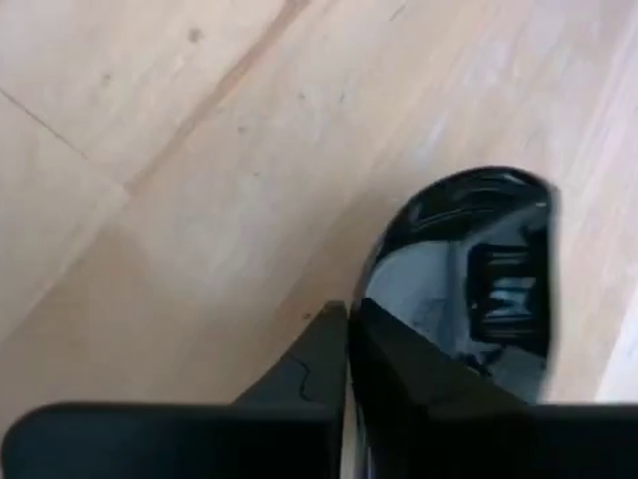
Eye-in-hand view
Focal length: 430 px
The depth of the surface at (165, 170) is 102mm.
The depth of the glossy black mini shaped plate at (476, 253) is 129mm.
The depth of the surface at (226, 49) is 111mm.
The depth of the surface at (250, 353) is 110mm.
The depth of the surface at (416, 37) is 143mm.
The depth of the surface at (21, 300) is 86mm.
